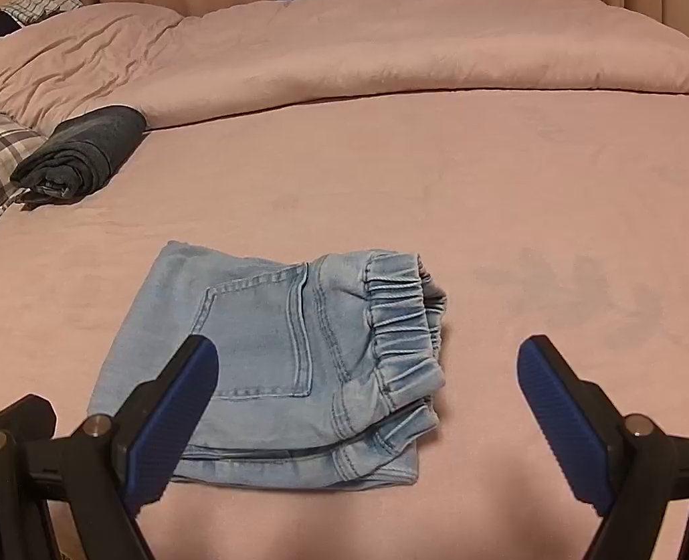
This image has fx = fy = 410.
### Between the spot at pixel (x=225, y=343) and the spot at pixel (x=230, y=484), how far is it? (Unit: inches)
That's roughly 4.0 inches.

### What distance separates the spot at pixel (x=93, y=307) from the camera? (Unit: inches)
14.8 inches from the camera.

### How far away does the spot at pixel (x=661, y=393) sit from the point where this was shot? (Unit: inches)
The depth is 8.3 inches.

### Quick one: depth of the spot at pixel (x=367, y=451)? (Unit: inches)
Roughly 8.6 inches.

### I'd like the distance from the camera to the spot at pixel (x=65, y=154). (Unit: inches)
The depth is 21.2 inches.

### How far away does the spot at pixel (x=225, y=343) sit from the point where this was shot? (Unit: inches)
It's 11.2 inches away.

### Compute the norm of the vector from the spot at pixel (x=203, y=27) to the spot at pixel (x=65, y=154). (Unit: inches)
roughly 32.0 inches

